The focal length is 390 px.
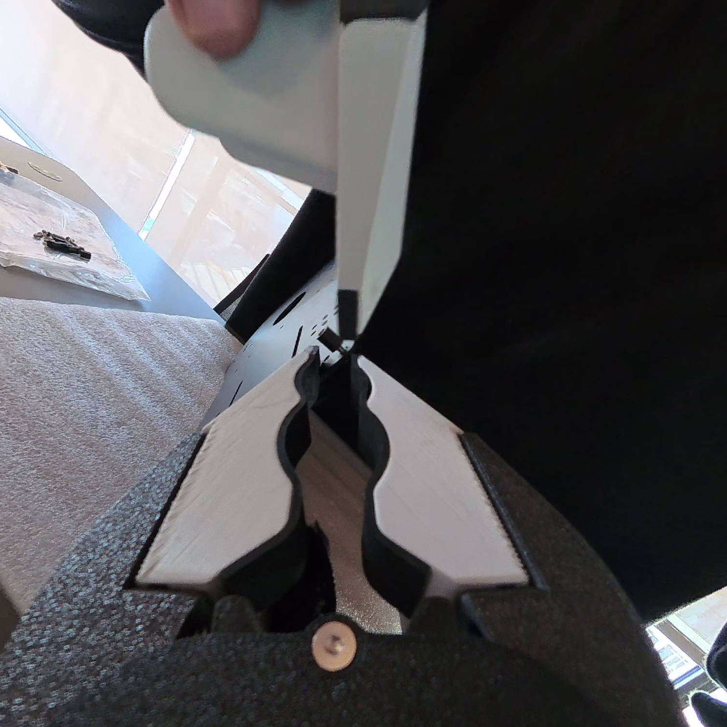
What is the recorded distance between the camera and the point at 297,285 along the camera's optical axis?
394mm

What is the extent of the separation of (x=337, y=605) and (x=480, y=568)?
169mm

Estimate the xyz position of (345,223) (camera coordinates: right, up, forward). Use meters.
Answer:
(-0.005, 0.032, 0.092)

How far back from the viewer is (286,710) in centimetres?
4.2

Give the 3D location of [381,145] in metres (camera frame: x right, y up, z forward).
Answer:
(0.003, 0.044, 0.084)

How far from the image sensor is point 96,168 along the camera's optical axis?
2580 mm

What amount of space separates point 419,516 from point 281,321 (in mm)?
266

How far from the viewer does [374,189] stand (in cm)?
8.8

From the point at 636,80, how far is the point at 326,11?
0.805 ft

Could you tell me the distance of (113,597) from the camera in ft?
0.182

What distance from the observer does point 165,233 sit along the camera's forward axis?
7.975 ft

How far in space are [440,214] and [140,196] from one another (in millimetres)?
2793

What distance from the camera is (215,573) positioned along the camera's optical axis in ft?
0.197

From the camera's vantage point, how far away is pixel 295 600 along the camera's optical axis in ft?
0.598

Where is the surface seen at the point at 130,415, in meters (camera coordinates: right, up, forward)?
(-0.139, -0.031, 0.221)

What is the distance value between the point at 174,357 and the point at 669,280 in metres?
0.332

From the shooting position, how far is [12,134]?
286.7 centimetres
